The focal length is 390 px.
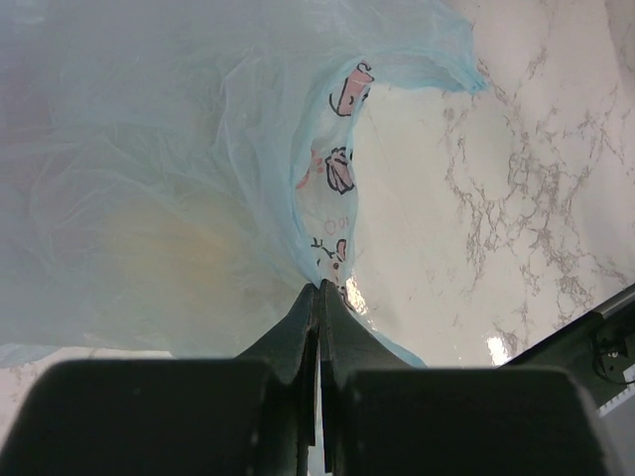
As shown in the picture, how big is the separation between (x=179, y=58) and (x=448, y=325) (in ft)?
1.169

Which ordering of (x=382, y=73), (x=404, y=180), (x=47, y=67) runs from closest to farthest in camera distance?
(x=47, y=67) < (x=382, y=73) < (x=404, y=180)

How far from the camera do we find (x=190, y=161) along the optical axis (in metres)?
0.315

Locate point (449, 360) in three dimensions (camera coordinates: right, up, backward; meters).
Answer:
(0.135, -0.129, -0.414)

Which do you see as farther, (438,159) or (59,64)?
(438,159)

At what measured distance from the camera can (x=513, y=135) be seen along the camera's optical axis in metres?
0.410

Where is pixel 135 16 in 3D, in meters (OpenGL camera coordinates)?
(-0.144, 0.171, -0.295)

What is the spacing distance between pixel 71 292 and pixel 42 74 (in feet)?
0.534

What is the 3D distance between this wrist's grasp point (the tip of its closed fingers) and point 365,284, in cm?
23.3

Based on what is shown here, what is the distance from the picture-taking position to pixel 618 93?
1.466ft

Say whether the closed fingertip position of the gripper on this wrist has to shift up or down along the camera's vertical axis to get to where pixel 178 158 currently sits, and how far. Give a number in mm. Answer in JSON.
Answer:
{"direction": "up", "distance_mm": 84}

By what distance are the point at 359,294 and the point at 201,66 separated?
0.242 metres

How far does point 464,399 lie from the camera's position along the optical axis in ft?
0.105

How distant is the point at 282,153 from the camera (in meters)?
0.325

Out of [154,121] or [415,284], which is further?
[415,284]

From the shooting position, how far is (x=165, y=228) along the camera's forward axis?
0.316 m

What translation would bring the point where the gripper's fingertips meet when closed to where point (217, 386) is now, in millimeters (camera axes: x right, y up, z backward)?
(-7, 6, 117)

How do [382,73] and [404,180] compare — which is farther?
[404,180]

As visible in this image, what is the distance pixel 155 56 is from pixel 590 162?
1.528ft

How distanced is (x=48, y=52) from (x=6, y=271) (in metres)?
0.165

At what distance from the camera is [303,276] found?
1.097ft

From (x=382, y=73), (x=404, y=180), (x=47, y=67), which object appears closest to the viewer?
(x=47, y=67)

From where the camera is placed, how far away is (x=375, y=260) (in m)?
0.377

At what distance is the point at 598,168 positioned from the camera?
1.472 feet

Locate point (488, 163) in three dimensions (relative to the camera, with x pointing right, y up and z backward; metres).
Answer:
(0.172, 0.080, -0.404)

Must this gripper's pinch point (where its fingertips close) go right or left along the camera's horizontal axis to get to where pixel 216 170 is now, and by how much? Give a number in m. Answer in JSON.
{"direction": "left", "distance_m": 0.086}

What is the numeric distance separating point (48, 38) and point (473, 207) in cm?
39.5
